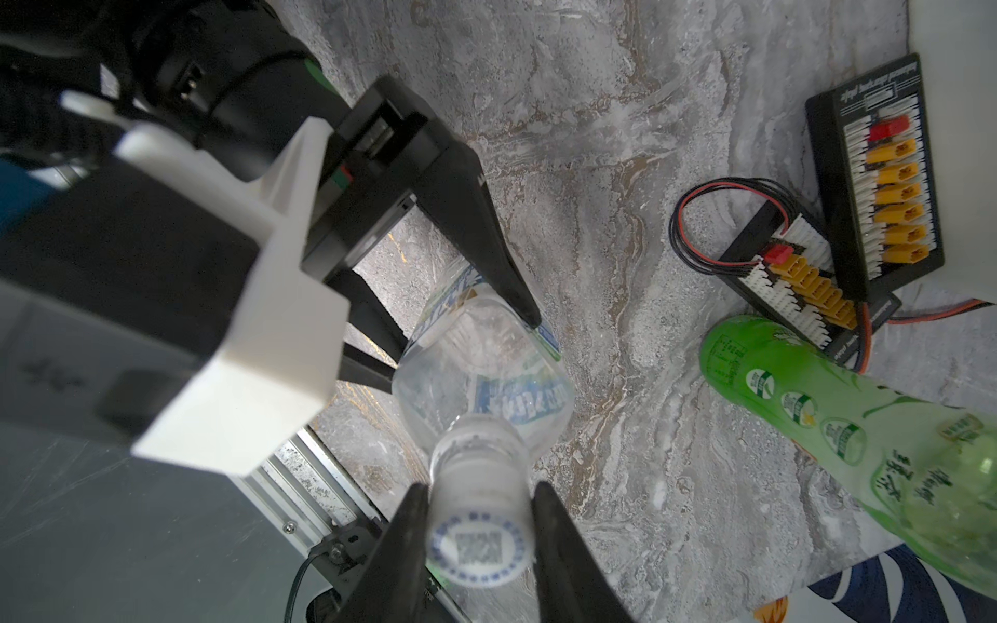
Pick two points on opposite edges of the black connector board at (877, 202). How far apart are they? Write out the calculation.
Physical size: about 14.2 cm
Opposite edges: (861, 75), (889, 292)
Size in pixels = sqrt((889 - 861)^2 + (292 - 75)^2) = 219 px
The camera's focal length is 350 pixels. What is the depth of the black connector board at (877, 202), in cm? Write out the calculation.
Depth = focal length * physical size / size in pixels = 350 * 14.2 / 219 = 22.7 cm
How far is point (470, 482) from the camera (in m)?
0.083
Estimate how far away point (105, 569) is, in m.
0.334
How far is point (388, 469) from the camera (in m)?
0.322
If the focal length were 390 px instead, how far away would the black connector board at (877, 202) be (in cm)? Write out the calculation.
Depth = focal length * physical size / size in pixels = 390 * 14.2 / 219 = 25.3 cm
